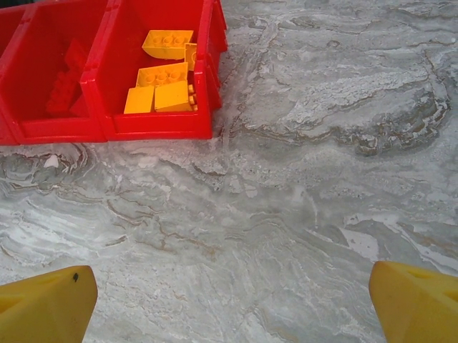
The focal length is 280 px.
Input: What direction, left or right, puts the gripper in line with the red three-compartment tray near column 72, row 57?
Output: left
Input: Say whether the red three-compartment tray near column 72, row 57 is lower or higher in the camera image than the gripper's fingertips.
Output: Higher.
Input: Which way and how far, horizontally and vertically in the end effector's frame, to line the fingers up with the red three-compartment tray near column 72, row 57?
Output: Left: 21.8 centimetres / up: 5.2 centimetres.
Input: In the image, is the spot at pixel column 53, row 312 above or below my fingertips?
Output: Below.
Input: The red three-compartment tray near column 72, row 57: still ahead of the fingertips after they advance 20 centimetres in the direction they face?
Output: Yes.
